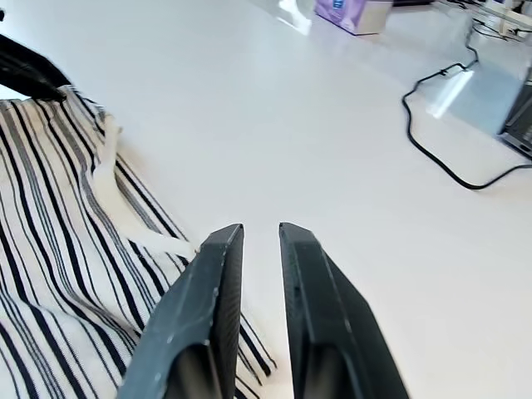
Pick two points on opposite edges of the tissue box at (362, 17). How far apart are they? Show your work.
True size ≈ 13.2 cm
Endpoints: (322, 17), (386, 17)
Apparent size = 386 − 322 = 64 px
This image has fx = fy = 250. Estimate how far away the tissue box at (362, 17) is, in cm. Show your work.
Depth = focal length × true size / apparent size = 250 × 13.2 / 64 = 51.6 cm
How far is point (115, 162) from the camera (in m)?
0.226
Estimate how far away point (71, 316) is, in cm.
14.9
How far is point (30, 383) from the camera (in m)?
0.125
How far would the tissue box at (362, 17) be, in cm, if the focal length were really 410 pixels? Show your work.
Depth = focal length × true size / apparent size = 410 × 13.2 / 64 = 84.6 cm
